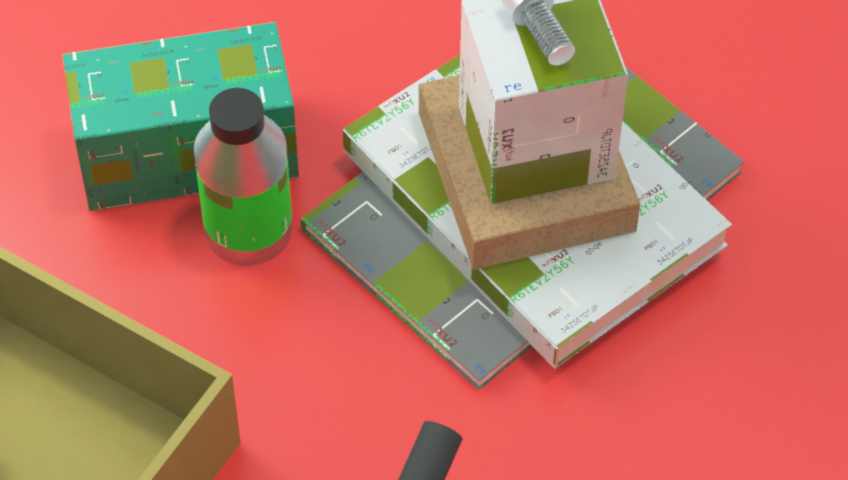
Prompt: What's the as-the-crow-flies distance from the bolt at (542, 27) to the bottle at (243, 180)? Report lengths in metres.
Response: 0.19 m

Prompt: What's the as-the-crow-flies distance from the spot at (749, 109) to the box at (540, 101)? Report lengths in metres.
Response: 0.23 m

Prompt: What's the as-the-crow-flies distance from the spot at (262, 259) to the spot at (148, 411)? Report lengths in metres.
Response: 0.12 m

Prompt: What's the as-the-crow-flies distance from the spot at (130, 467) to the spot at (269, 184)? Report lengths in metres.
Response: 0.17 m

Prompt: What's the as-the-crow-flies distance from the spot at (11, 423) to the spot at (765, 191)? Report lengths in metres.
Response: 0.46 m

